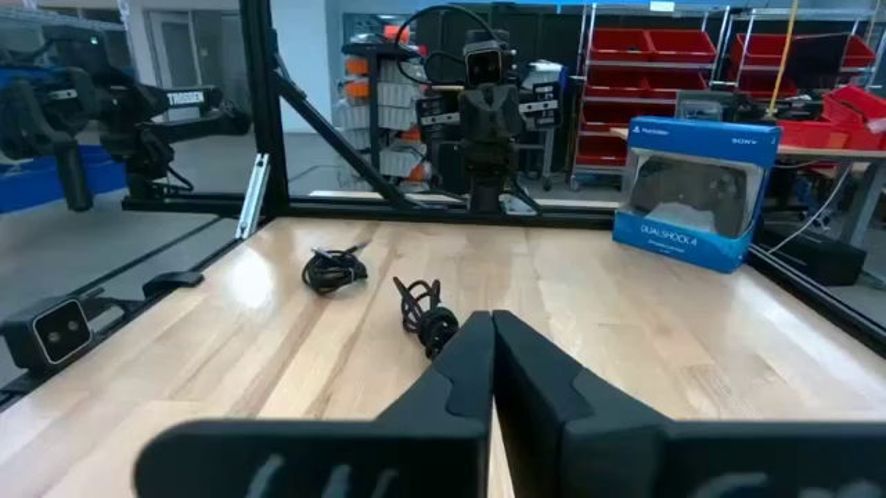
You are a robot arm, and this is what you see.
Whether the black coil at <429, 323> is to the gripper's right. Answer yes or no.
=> No
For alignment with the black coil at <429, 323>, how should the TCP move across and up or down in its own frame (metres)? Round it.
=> Left by 0.02 m; down by 0.14 m
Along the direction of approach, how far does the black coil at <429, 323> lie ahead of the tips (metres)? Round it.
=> About 0.24 m
